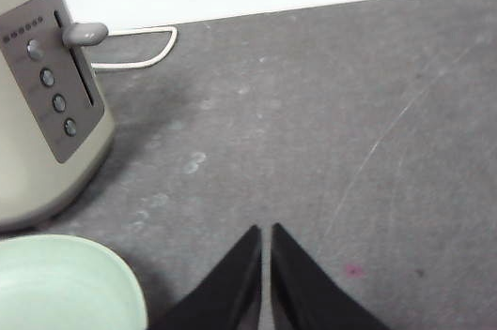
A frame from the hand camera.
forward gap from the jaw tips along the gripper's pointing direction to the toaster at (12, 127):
162 millimeters
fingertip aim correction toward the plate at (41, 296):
143 millimeters to the left, 123 millimeters down
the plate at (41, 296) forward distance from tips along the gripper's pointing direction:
113 millimeters
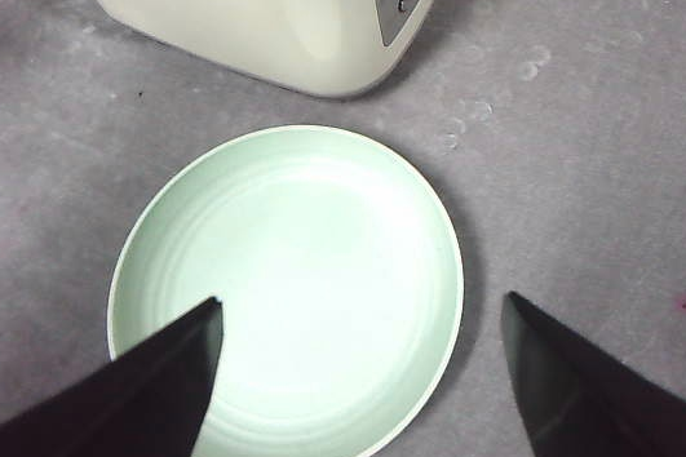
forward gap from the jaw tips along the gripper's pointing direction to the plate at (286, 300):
188 millimeters
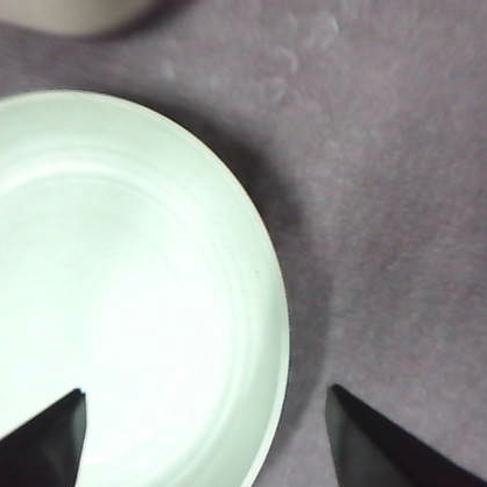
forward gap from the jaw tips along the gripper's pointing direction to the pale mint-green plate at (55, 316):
109 millimeters
